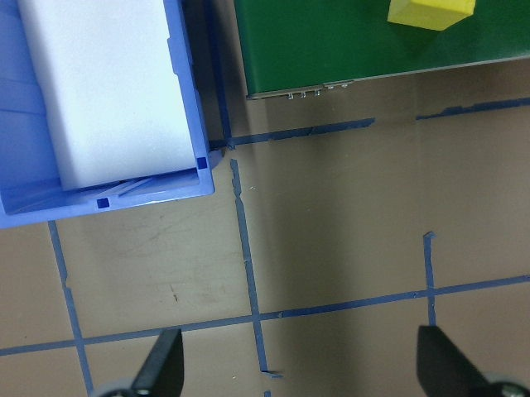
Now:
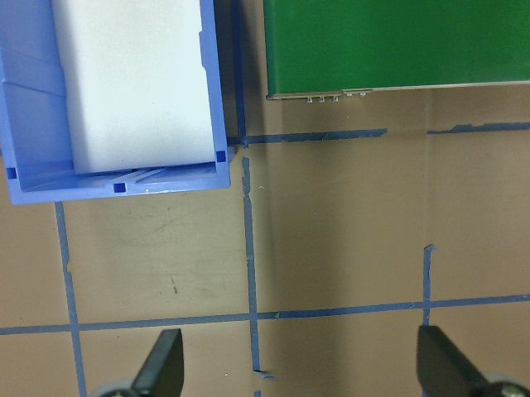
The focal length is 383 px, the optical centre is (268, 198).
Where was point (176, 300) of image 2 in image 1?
[177, 308]
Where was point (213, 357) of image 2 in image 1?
[219, 361]
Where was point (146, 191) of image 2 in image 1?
[131, 204]
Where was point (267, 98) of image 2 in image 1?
[247, 98]
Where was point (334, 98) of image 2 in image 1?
[315, 92]
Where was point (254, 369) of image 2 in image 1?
[262, 370]
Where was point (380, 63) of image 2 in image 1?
[359, 52]
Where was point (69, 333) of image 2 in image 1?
[74, 348]
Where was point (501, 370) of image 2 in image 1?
[512, 353]
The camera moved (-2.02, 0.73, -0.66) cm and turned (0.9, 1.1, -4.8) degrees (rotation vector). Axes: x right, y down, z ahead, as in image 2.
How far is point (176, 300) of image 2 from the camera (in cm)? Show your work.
Same point in image 1: (177, 308)
Lens distortion: small
Corrected for the turn = (177, 308) rotated by (-0.9, -1.1, 4.8) degrees = (160, 307)
Disparity in x = 160 - 176 = -16 px
Pixels from centre = 160 - 268 = -108 px
Depth = (focal length * move right - pixels from centre * move ahead) / disparity = (383 * (-2.02) - (-108) * (-0.66)) / (-16) = (-773.66 - 71.28) / (-16) = -844.94 / (-16) = 52.8 cm
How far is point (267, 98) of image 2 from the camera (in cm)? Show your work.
Same point in image 1: (247, 98)
Lens distortion: small
Corrected for the turn = (247, 98) rotated by (-0.9, -1.1, 4.8) degrees = (248, 103)
Disparity in x = 248 - 267 = -19 px
Pixels from centre = 248 - 268 = -20 px
Depth = (focal length * move right - pixels from centre * move ahead) / disparity = (383 * (-2.02) - (-20) * (-0.66)) / (-19) = (-773.66 - 13.2) / (-19) = -786.86 / (-19) = 41.4 cm
